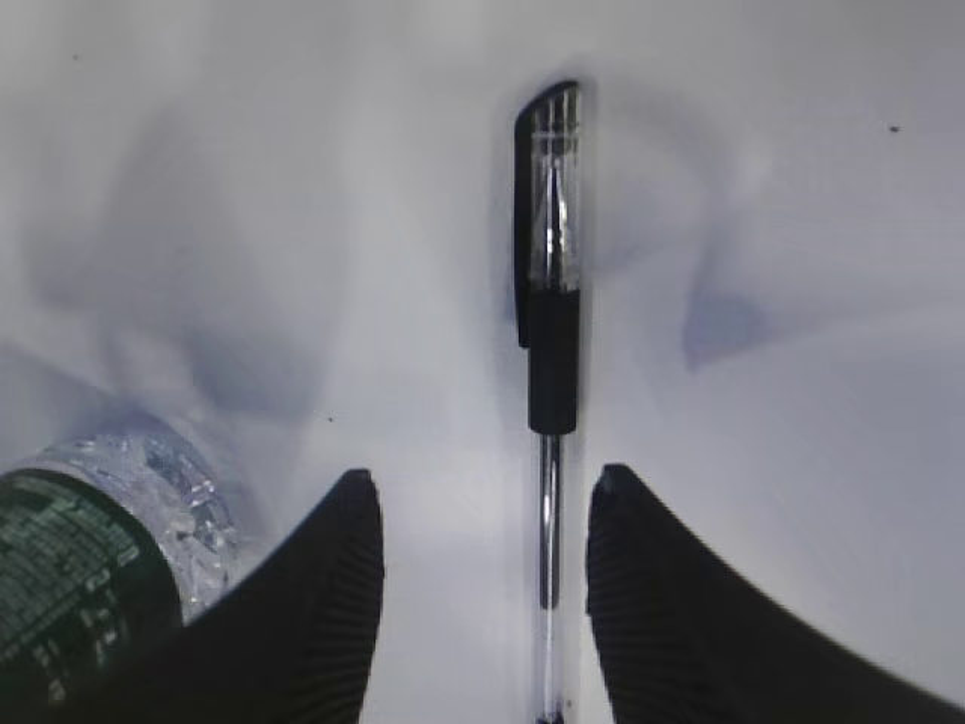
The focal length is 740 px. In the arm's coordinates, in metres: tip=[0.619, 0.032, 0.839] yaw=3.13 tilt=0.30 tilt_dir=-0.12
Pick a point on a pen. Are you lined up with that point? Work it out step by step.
Pen: pixel (548, 127)
Where the gripper would land: (524, 396)
Offset right in the picture ~ 0.000 m
Offset up in the picture ~ 0.053 m
Picture right, in the arm's axes = (cos(yaw), sin(yaw)) = (cos(3.13), sin(3.13)) = (-1.000, 0.012)
Picture up, in the arm's axes = (-sin(yaw), cos(yaw)) = (-0.012, -1.000)
Move = offset right * picture right + offset up * picture up = 0.000 * (-1.000, 0.012) + 0.053 * (-0.012, -1.000) = (-0.001, -0.053) m
Target = tip + move = (0.619, 0.032) + (-0.001, -0.053) = (0.618, -0.021) m
Length of the move = sqrt((-0.001)**2 + (-0.053)**2) = 0.053 m
Lined up (within 0.02 m)? 0.053 >= 0.02, so no
